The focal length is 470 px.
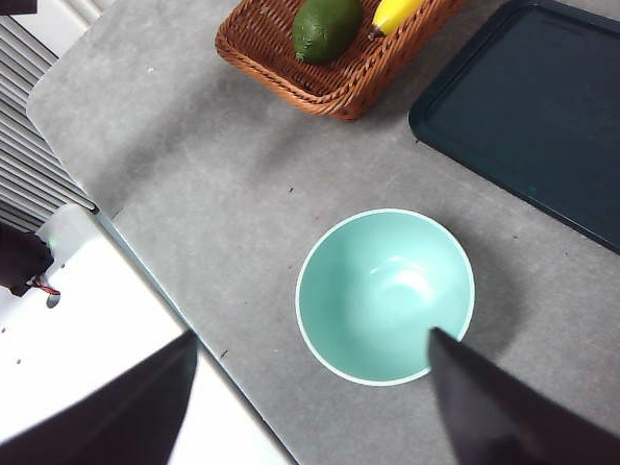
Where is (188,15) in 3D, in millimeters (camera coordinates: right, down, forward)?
(-160, -286, 620)

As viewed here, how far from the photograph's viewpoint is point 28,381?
1.557ft

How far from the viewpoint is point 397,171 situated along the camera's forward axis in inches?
15.92

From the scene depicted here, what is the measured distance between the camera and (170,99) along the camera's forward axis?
564 mm

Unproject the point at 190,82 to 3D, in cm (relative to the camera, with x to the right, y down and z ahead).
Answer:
(-14.3, -17.9, 56.2)

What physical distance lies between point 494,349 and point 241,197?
26.4 centimetres

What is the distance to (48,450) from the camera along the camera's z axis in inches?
2.81

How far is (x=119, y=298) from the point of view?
0.47 m

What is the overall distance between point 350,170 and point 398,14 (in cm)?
14.2

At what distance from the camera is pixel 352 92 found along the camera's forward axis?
14.92 inches

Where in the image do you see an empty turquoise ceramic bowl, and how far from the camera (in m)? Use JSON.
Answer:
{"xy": [385, 296], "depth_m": 0.358}

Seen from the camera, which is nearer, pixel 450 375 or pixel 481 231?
pixel 450 375

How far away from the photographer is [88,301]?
1.593ft

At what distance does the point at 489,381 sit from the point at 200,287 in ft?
1.22

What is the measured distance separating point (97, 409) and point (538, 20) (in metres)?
0.45

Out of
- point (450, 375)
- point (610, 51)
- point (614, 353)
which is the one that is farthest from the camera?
point (610, 51)

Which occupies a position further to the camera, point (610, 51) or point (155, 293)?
point (155, 293)

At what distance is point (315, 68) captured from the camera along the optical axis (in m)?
0.48
